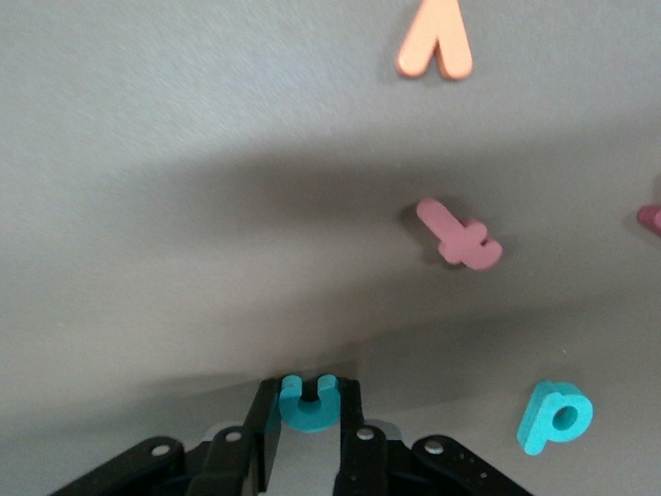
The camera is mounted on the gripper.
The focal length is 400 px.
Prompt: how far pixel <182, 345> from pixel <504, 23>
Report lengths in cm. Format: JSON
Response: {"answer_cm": 15.7}

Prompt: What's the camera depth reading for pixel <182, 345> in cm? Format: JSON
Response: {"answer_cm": 15.0}

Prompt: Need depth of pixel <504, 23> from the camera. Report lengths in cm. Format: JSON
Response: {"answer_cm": 12.7}

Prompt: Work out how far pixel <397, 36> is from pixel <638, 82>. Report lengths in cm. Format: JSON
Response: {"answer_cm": 8.5}

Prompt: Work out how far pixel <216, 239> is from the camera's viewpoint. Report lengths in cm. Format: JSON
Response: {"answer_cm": 13.9}

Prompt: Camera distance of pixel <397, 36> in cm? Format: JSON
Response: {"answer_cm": 12.6}

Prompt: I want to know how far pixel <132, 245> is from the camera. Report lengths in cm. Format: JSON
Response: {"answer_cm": 13.8}

